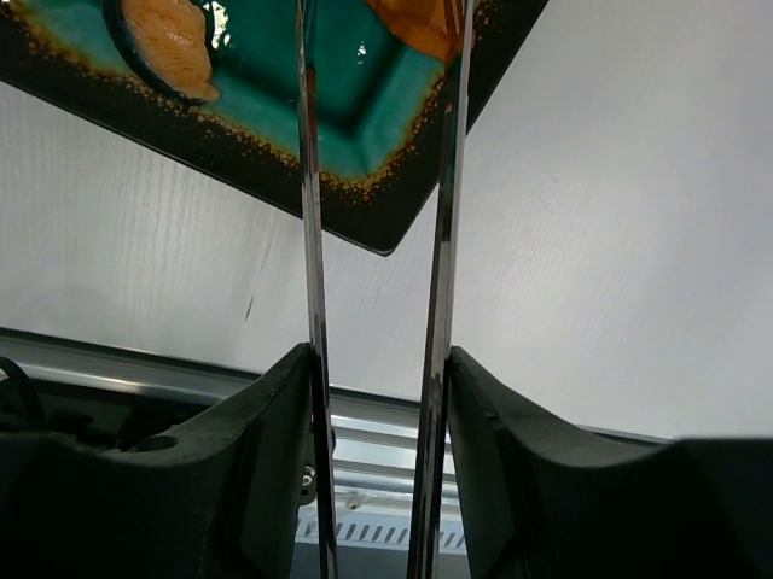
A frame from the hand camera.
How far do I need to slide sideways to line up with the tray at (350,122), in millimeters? 17 mm to the left
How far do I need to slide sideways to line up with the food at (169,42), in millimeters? 86 mm to the left
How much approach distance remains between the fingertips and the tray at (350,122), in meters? approx. 0.123 m
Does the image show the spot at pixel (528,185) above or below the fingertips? above
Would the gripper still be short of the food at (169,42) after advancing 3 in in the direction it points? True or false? true
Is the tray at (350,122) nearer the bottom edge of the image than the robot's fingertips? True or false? false
